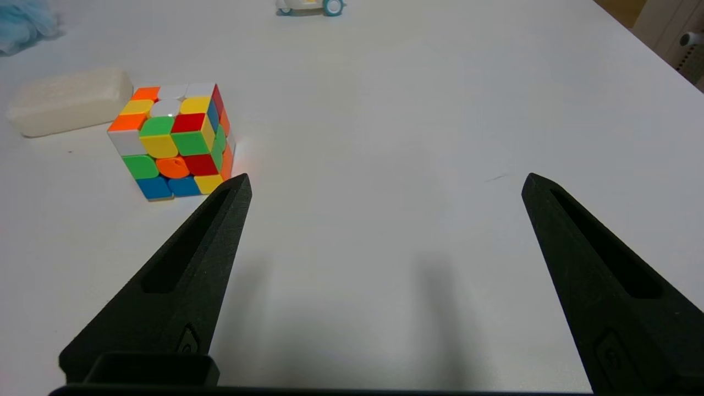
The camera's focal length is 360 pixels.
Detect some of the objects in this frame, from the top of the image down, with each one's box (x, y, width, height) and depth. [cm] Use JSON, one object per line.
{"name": "white soap bar", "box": [7, 67, 126, 70], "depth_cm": 30.1}
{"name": "colorful rubik's cube", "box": [108, 84, 126, 117], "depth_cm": 21.9}

